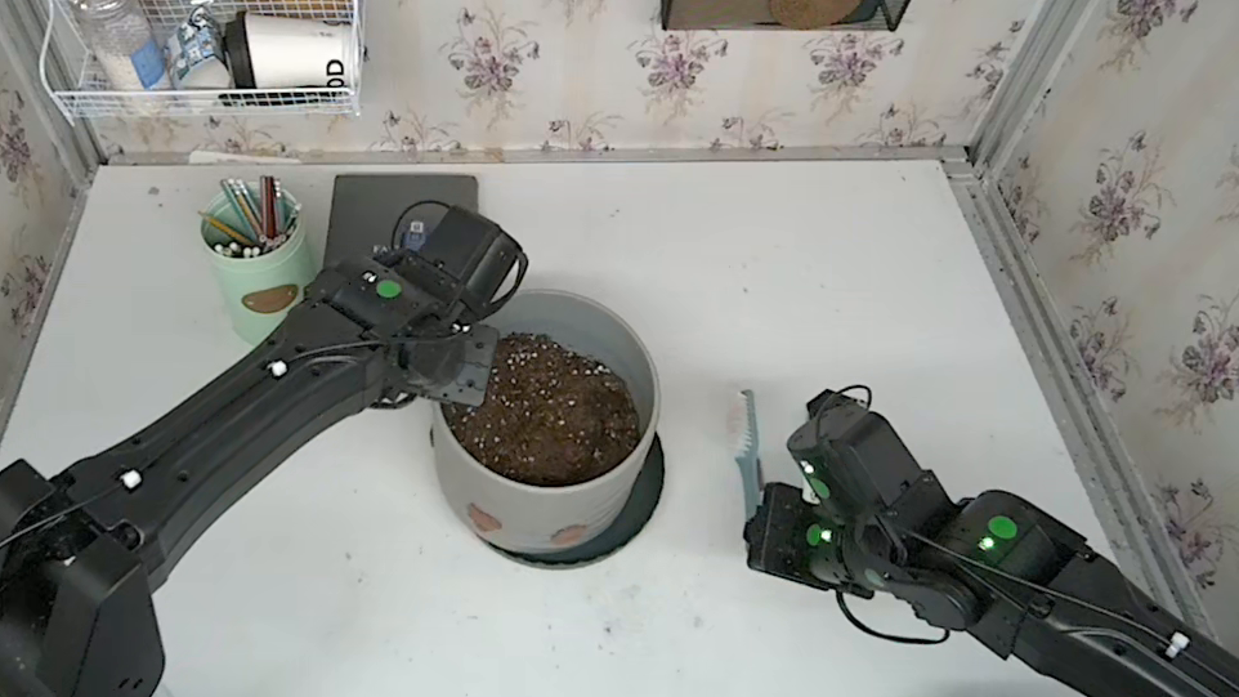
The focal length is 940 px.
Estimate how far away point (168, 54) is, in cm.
95.2
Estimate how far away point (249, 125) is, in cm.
123.0
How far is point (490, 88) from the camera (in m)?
1.20
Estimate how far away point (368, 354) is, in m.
0.55
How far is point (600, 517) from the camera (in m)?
0.82
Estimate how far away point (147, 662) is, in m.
0.46
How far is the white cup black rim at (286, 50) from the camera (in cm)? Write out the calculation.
Opposite edges: (222, 50), (350, 50)
Actual size ≈ 12.5 cm
Apparent size = 350 − 222 = 128 px
Distance from the camera = focal length × actual size / apparent size = 940 × 12.5 / 128 = 91.8 cm
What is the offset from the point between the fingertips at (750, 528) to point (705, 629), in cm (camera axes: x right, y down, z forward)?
-2.8, 10.7, 5.1
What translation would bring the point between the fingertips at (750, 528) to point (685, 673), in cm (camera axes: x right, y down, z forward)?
-4.8, 13.9, 3.5
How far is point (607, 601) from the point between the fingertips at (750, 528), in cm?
15.9
